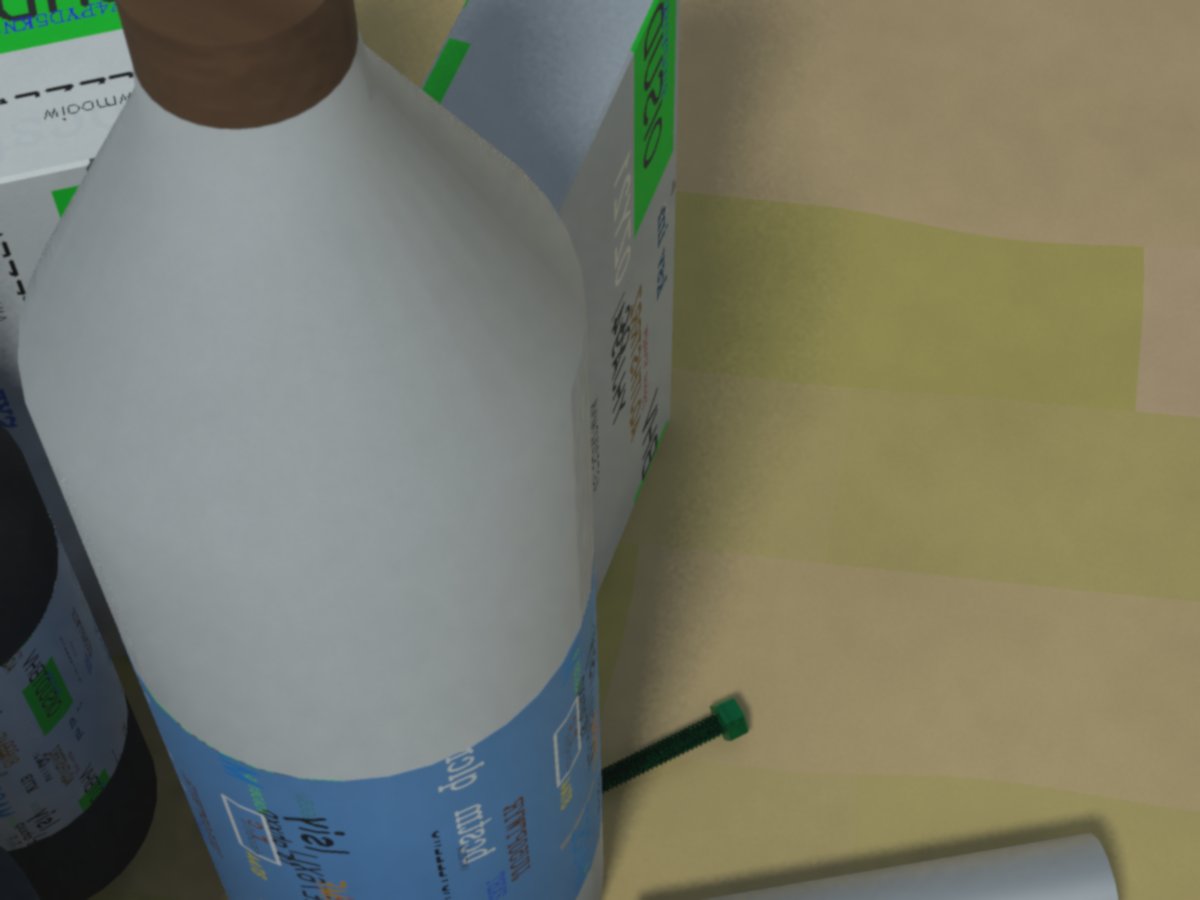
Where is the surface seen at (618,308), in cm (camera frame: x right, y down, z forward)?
(0.4, -3.2, 51.7)

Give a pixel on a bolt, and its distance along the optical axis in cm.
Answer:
(679, 743), 56.6 cm

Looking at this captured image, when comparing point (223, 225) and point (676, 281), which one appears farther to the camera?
point (676, 281)

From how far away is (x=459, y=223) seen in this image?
1.079ft

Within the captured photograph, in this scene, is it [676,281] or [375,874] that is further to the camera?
[676,281]

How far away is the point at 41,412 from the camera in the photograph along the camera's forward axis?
1.137 ft

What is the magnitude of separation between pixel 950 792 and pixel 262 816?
205mm

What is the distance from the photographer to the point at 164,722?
1.370 ft

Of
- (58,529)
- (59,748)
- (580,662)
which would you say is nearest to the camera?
(580,662)

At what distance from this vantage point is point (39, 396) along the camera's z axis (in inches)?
13.65

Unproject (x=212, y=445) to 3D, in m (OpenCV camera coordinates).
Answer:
(-0.055, -0.001, 0.327)

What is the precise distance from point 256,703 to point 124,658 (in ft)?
0.719

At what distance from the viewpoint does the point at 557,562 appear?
382 millimetres

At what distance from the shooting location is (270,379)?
321 mm

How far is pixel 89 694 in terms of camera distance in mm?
501

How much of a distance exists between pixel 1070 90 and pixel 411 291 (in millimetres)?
405

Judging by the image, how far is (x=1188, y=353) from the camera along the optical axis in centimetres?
63.3

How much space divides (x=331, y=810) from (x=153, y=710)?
0.128ft
